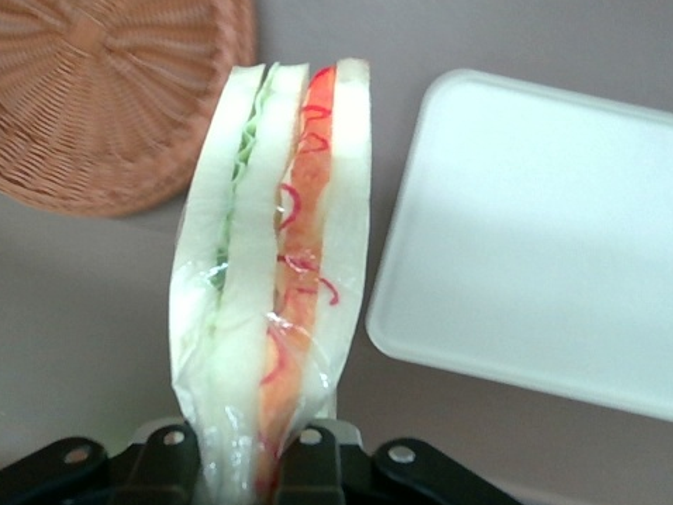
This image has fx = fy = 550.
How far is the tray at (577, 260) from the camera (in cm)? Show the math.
Real size ~ 27.3 cm
Opposite edges: (551, 393), (618, 103)
Size in pixels = sqrt((618 - 551)**2 + (393 - 103)**2) = 298 px
Distance from the camera = focal length * real size / size in pixels = 550 * 27.3 / 298 = 50.4 cm
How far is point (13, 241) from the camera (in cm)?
53.2
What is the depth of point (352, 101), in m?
0.177
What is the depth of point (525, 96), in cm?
45.1
